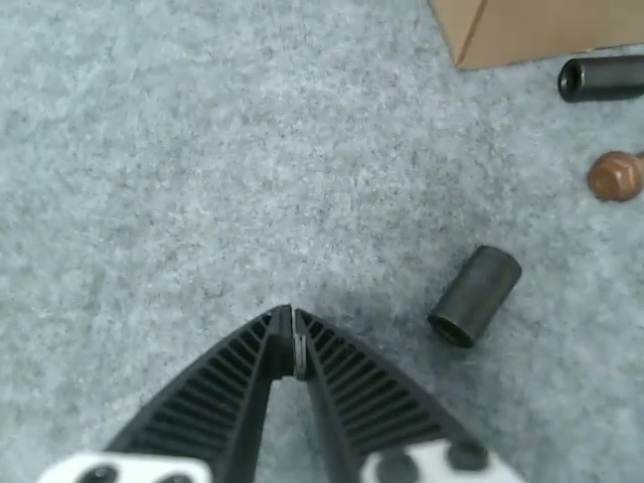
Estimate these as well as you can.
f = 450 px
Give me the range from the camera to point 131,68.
It's about 20.5 centimeters away.
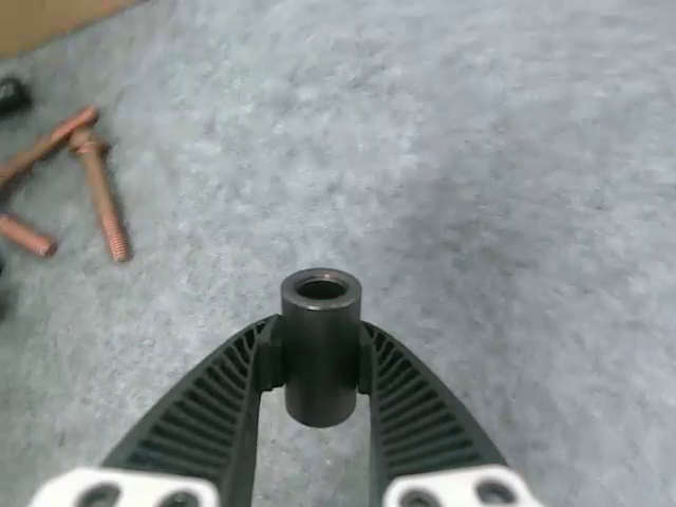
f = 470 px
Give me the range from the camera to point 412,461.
It's about 8.5 centimeters away.
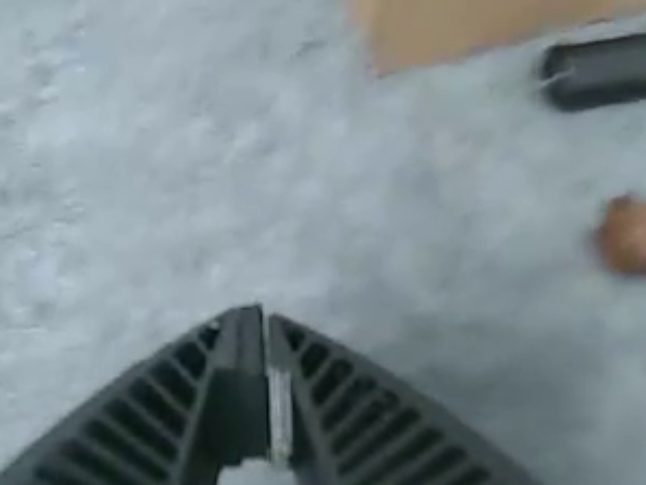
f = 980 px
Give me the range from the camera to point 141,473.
It's about 9.7 centimeters away.
